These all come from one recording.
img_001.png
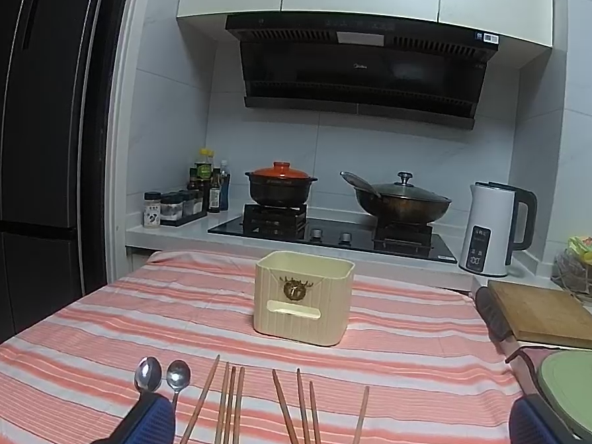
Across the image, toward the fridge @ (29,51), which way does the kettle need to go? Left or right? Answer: Left
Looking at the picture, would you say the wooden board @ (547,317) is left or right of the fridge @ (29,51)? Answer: Right
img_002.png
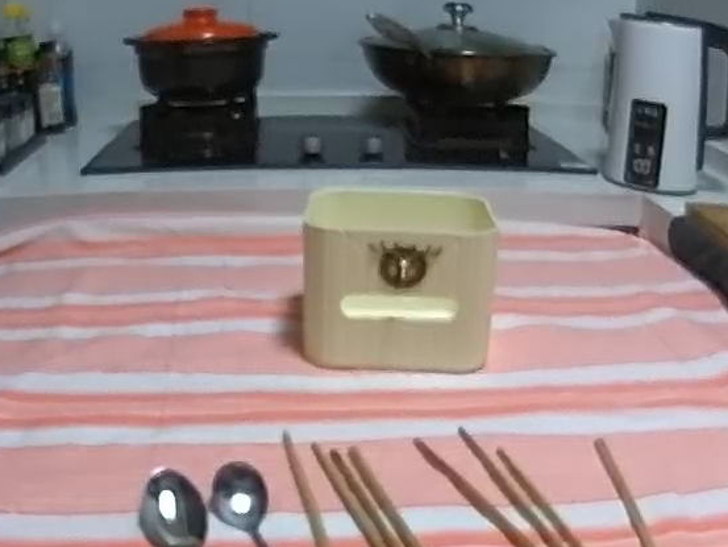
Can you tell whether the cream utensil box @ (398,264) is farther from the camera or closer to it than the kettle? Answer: Closer
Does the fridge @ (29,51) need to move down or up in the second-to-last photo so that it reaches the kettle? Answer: Down
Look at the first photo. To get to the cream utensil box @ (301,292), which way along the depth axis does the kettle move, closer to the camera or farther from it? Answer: Closer
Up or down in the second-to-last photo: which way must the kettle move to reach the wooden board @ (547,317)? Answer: Down
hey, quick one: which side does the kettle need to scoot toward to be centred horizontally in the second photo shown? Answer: Left
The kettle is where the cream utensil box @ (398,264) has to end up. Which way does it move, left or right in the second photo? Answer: Right
